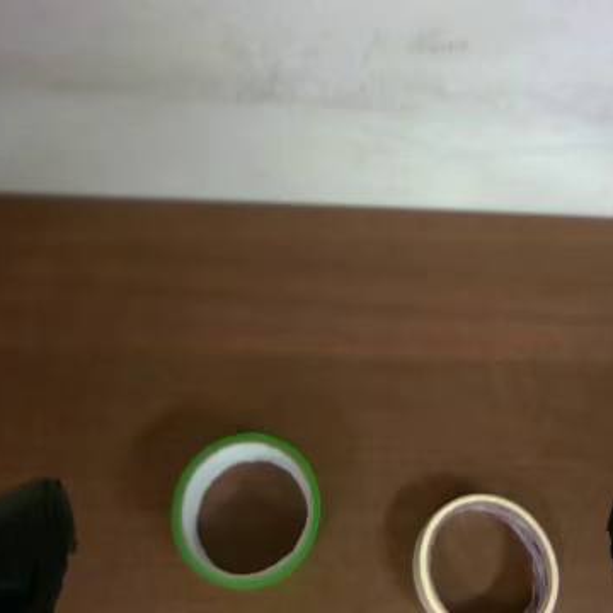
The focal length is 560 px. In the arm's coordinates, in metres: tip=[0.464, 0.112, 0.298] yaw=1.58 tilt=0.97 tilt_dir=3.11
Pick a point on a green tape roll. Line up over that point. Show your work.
Green tape roll: pixel (247, 509)
Where the gripper would land: (318, 588)
Offset right in the image ≈ -0.051 m
Offset up in the image ≈ 0.048 m
Image right, in the arm's axes = (cos(yaw), sin(yaw)) = (cos(1.58), sin(1.58)) = (-0.009, 1.000)
Image up, in the arm's axes = (-sin(yaw), cos(yaw)) = (-1.000, -0.009)
Move = offset right * image right + offset up * image up = -0.051 * (-0.009, 1.000) + 0.048 * (-1.000, -0.009) = (-0.048, -0.051) m
New position = tip + move = (0.464, 0.112) + (-0.048, -0.051) = (0.416, 0.061) m
Length of the move = sqrt((-0.048)^2 + (-0.051)^2) = 0.070 m
Already lined up (within 0.02 m)? 0.070 >= 0.02, so no
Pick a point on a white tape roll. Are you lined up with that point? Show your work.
White tape roll: pixel (486, 557)
Where the gripper would land: (318, 588)
Offset right in the image ≈ 0.114 m
Offset up in the image ≈ 0.020 m
Image right, in the arm's axes = (cos(yaw), sin(yaw)) = (cos(1.58), sin(1.58)) = (-0.009, 1.000)
Image up, in the arm's axes = (-sin(yaw), cos(yaw)) = (-1.000, -0.009)
Move = offset right * image right + offset up * image up = 0.114 * (-0.009, 1.000) + 0.020 * (-1.000, -0.009) = (-0.021, 0.114) m
New position = tip + move = (0.464, 0.112) + (-0.021, 0.114) = (0.443, 0.226) m
Length of the move = sqrt((-0.021)^2 + 0.114^2) = 0.116 m
Lined up (within 0.02 m)? 0.116 >= 0.02, so no
